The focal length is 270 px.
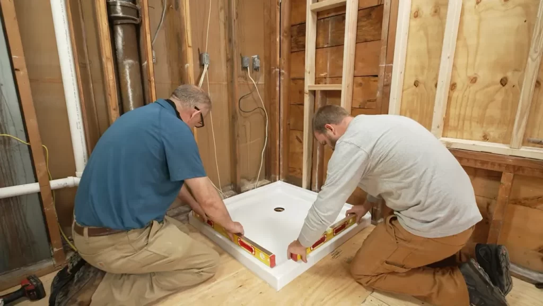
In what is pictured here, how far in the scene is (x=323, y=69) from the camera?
248 cm

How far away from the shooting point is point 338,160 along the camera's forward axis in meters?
1.32

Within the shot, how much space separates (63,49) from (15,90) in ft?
1.08

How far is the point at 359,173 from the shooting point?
4.31 feet

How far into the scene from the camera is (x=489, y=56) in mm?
1605

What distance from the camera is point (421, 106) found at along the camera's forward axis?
1910mm

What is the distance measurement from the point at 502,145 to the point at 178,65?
226 cm

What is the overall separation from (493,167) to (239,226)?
1.59 meters

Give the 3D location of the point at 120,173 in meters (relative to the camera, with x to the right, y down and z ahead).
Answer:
(-0.72, 0.10, 1.29)

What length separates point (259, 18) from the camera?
262cm

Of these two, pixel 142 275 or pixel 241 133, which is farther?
pixel 241 133

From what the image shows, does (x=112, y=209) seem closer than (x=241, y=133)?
Yes

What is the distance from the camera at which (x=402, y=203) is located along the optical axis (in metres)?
1.36

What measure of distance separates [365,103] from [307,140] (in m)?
0.65

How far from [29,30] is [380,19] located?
89.6 inches

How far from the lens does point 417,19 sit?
6.08 ft

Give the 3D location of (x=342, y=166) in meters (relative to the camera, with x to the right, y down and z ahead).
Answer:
(0.34, 0.07, 1.31)

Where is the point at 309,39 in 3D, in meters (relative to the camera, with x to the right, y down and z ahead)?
(0.34, -1.01, 2.41)

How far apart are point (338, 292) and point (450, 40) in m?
1.66

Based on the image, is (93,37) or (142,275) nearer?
(142,275)

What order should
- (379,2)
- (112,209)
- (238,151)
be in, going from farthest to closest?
(238,151) > (379,2) > (112,209)

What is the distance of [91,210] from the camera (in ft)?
4.28

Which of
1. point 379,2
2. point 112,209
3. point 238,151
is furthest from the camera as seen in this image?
point 238,151
